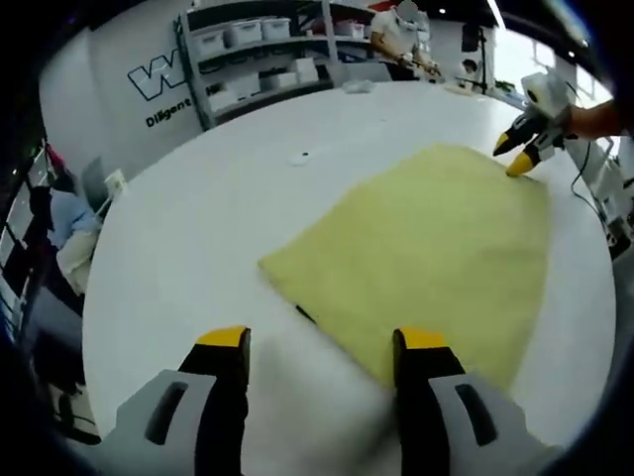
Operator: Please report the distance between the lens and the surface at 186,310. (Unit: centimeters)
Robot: Roughly 15.5 cm
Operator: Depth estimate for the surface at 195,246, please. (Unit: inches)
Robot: Roughly 8.3 in
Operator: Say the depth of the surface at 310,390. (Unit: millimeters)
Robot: Roughly 107 mm
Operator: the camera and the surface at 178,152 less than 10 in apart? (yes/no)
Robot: No
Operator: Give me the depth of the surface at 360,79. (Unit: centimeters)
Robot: Roughly 103.3 cm
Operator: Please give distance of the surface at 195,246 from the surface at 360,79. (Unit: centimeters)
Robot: Roughly 135.0 cm
